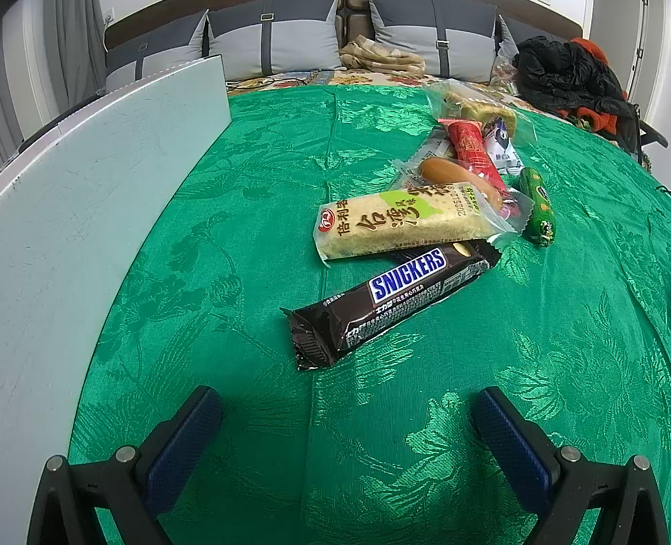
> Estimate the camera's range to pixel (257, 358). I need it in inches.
4.8
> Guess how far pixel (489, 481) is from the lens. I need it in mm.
81
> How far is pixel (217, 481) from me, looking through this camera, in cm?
8.5
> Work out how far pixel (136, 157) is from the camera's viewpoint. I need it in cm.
16.2
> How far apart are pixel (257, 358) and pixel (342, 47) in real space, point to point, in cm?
131.4
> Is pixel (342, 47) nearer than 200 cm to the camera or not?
yes
